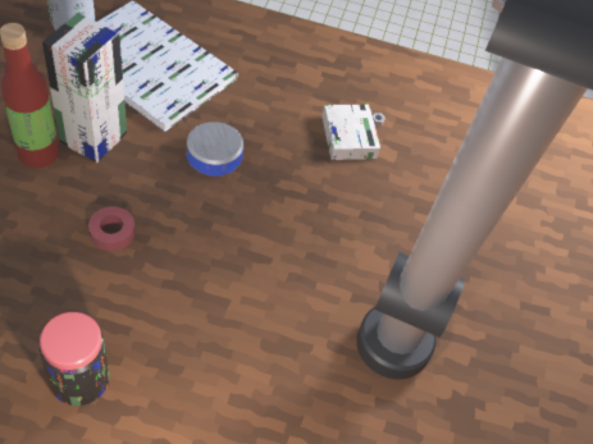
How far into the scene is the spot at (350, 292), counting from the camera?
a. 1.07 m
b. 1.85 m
a.
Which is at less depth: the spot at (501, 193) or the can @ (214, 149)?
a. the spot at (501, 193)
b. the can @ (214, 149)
a.
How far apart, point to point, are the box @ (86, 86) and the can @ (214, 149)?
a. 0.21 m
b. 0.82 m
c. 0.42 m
a.
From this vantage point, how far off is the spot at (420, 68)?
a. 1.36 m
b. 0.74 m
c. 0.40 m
a.
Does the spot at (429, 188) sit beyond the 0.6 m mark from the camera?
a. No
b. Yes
b.
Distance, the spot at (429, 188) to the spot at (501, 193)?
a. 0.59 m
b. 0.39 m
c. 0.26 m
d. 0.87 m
a.
